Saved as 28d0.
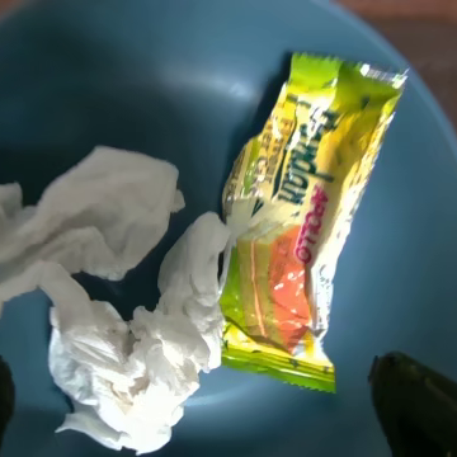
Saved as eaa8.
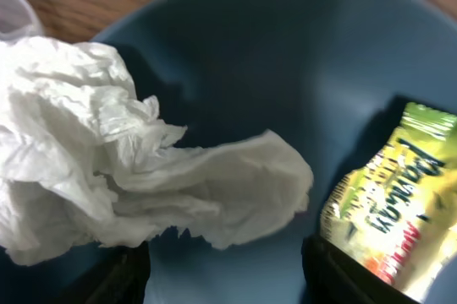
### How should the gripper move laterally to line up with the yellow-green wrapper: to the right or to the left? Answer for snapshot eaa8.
right

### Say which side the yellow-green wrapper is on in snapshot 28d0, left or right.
right

